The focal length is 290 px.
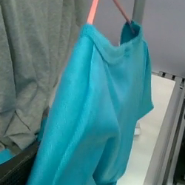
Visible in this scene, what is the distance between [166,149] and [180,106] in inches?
6.20

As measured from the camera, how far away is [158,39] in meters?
0.832

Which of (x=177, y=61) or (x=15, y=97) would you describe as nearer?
(x=15, y=97)

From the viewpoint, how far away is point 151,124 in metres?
0.664

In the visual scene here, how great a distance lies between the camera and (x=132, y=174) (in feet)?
1.840

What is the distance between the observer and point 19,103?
1.912 ft

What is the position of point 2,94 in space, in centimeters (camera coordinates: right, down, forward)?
(-15.0, 0.5, 50.8)

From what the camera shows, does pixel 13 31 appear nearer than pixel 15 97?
Yes

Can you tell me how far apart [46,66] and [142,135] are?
0.256 meters

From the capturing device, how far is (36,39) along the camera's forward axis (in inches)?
22.63

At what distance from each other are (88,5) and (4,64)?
416 mm

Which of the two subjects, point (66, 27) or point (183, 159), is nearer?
point (183, 159)

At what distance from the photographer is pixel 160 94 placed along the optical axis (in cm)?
75.0

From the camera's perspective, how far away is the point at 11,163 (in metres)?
0.110

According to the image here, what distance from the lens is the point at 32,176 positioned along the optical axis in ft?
0.364

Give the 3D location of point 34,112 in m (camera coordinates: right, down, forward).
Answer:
(-0.115, 0.040, 0.597)

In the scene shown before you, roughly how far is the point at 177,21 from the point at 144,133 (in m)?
0.341
